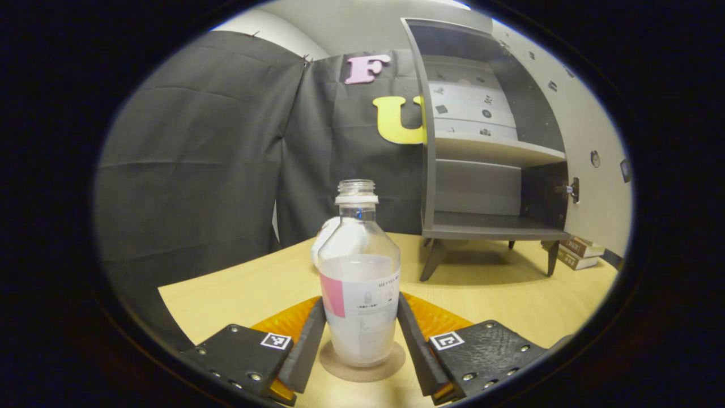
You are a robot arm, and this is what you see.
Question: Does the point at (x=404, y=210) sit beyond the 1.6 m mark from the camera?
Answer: no

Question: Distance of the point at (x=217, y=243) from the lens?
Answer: 60.3 cm

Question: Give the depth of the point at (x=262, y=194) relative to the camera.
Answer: 80.1 cm

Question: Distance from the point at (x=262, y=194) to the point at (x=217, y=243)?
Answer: 35.9 cm

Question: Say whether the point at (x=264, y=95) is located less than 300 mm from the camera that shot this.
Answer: no

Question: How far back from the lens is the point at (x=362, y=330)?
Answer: 10.0 cm

